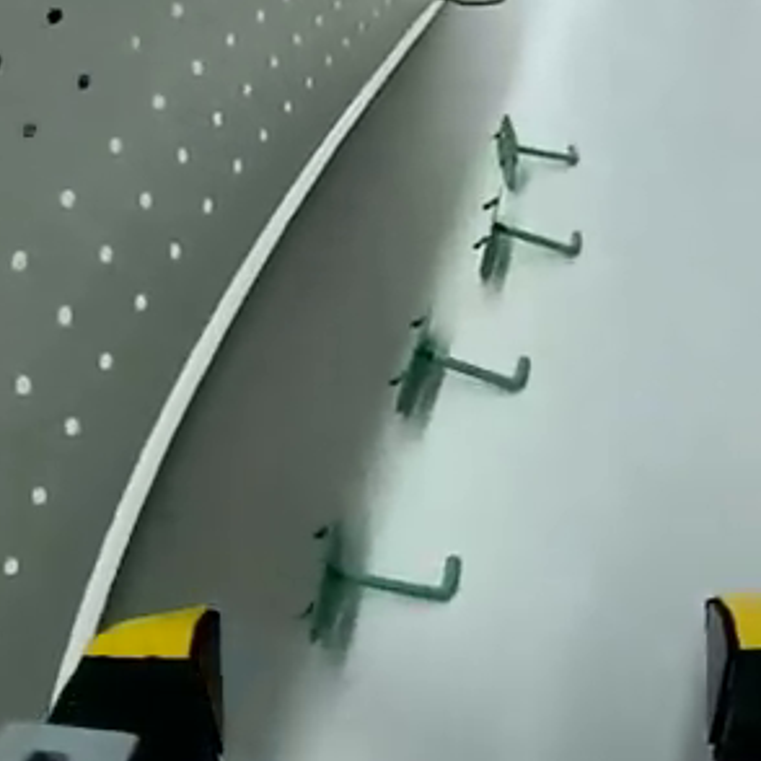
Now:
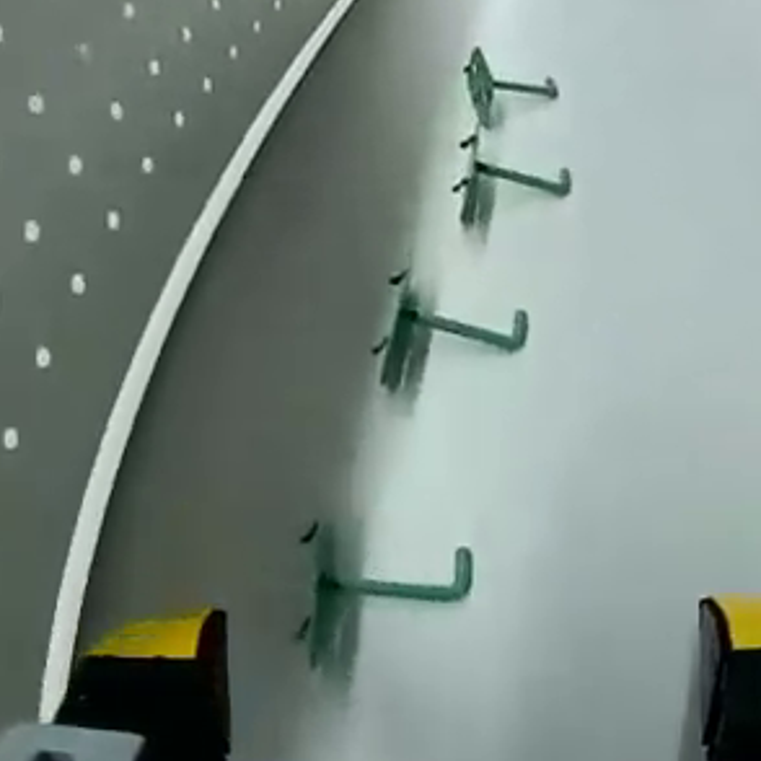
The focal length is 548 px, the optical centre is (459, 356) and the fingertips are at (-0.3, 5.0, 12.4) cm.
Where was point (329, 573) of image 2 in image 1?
[335, 564]
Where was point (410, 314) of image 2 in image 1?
[426, 354]
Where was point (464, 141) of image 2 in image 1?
[487, 203]
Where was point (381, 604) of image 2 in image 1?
[379, 597]
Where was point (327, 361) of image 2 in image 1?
[348, 389]
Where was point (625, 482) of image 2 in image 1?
[609, 512]
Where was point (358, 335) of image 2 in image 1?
[378, 368]
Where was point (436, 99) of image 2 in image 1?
[467, 159]
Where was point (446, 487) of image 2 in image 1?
[449, 507]
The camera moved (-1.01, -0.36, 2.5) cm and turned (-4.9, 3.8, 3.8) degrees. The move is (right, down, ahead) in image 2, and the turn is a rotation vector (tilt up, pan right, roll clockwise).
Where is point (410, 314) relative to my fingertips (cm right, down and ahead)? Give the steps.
Match in image 1: (426, 354)
Lens distortion: small
Corrected for the turn = (426, 354) rotated by (4.9, -3.8, -3.8) degrees = (388, 310)
Disparity in x = 388 - 410 = -22 px
Pixels from centre = 388 - 459 = -71 px
Depth = (focal length * move right - pixels from centre * move ahead) / disparity = (548 * (-1.01) - (-71) * 2.5) / (-22) = (-553.48 - (-177.5)) / (-22) = -375.98 / (-22) = 17.1 cm
Right of the camera = (x - centre x) * depth / focal length = (410 - 459) * 17.1 / 548 = -1.5 cm
Down from the camera = (y - centre y) * depth / focal length = (314 - 356) * 17.1 / 548 = -1.3 cm
Offset = (right, down, depth) - fingertips = (-1.5, -1.3, 17.1) - (-0.3, 5.0, 12.4) = (-1.2, -6.3, 4.7) cm
Between the fingers? no
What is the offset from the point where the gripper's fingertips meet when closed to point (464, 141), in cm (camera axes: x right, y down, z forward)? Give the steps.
Match in image 1: (487, 203)
Lens distortion: small
Corrected for the turn = (487, 203) rotated by (4.9, -3.8, -3.8) degrees = (439, 151)
Disparity in x = 439 - 464 = -25 px
Pixels from centre = 439 - 459 = -20 px
Depth = (focal length * move right - pixels from centre * move ahead) / disparity = (548 * (-1.01) - (-20) * 2.5) / (-25) = (-553.48 - (-50)) / (-25) = -503.48 / (-25) = 20.1 cm
Right of the camera ≈ 0.2 cm
Down from the camera ≈ -8.4 cm
Offset = (right, down, depth) - fingertips = (0.2, -8.4, 20.1) - (-0.3, 5.0, 12.4) = (0.5, -13.4, 7.7) cm
Between the fingers? no
